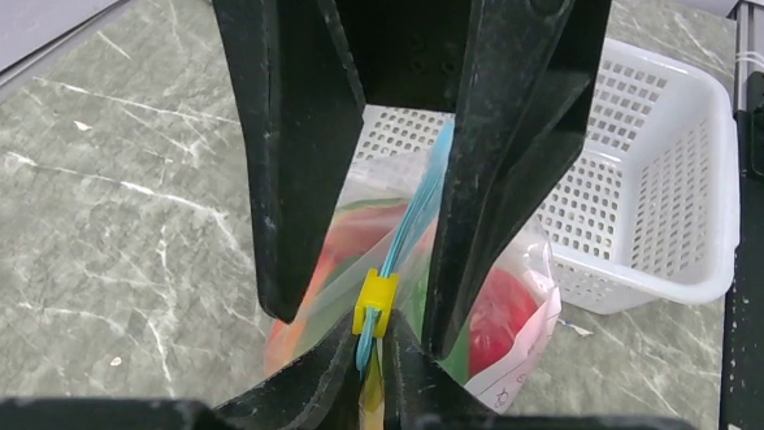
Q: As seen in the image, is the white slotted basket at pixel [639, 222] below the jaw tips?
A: no
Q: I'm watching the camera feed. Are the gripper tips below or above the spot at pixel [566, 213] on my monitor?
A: below
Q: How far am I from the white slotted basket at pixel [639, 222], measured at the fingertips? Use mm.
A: 397
